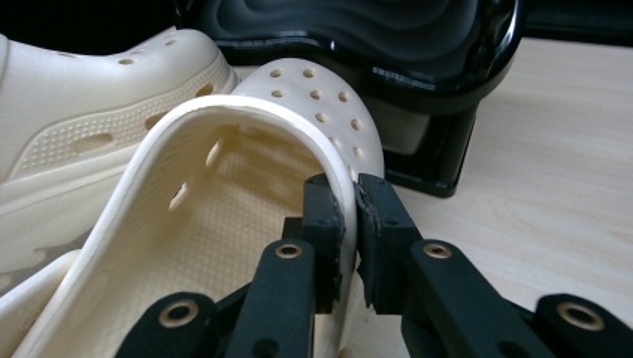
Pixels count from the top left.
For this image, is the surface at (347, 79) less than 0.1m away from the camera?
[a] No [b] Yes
[a] No
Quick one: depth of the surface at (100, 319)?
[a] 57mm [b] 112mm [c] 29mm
[b] 112mm
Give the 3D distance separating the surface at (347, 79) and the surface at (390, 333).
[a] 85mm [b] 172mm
[b] 172mm
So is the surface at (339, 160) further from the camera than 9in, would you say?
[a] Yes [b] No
[b] No
